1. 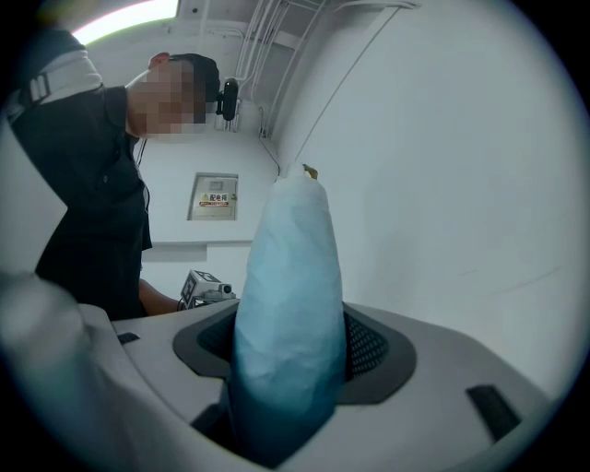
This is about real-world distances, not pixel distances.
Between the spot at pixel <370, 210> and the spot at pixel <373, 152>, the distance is 25.2 cm.
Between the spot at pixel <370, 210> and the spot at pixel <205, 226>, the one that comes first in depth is the spot at pixel <370, 210>.
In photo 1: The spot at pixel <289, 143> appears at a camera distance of 133.6 cm.
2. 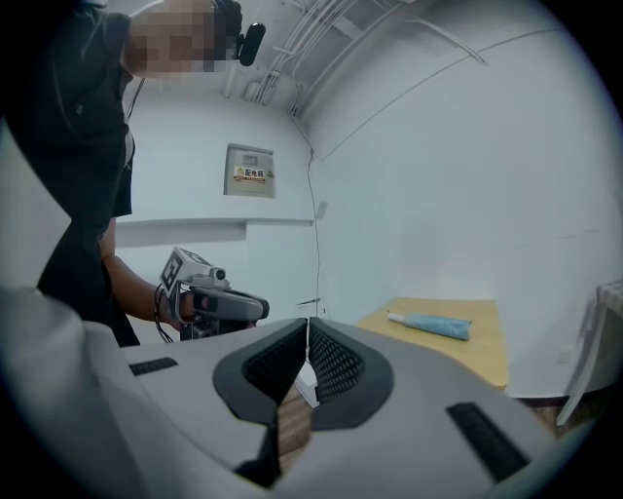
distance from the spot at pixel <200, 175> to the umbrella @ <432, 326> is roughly 171.3 cm
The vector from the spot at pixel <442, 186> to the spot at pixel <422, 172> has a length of 15.3 cm.
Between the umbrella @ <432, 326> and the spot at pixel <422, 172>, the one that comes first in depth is the umbrella @ <432, 326>.
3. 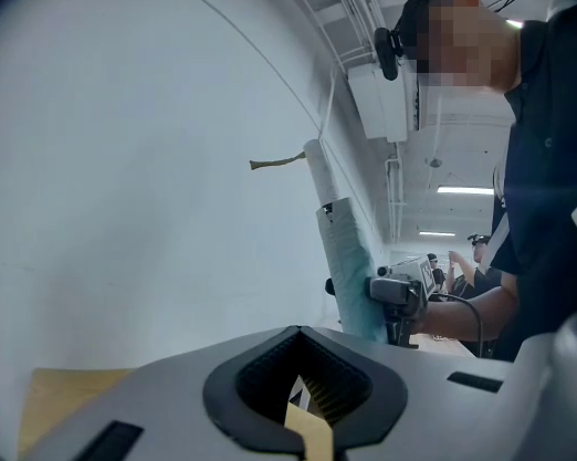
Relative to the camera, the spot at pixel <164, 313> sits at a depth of 39.6 cm.
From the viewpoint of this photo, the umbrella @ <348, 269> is 20.1 cm away.
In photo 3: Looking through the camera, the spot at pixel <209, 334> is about 50.6 cm away.
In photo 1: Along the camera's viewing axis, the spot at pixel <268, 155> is 164.9 cm out.
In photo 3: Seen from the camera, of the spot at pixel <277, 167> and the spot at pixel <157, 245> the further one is the spot at pixel <277, 167>.
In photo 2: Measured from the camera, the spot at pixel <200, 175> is 96.9 cm away.
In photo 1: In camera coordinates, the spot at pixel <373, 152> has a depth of 49.7 cm.
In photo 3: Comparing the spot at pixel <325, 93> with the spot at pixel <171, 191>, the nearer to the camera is the spot at pixel <171, 191>.
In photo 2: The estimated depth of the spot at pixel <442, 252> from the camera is 67.2 cm.
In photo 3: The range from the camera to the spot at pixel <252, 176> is 68.0 cm.
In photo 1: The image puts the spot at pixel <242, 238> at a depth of 119.9 cm.
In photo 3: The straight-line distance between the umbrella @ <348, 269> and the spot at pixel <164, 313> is 52.2 cm.
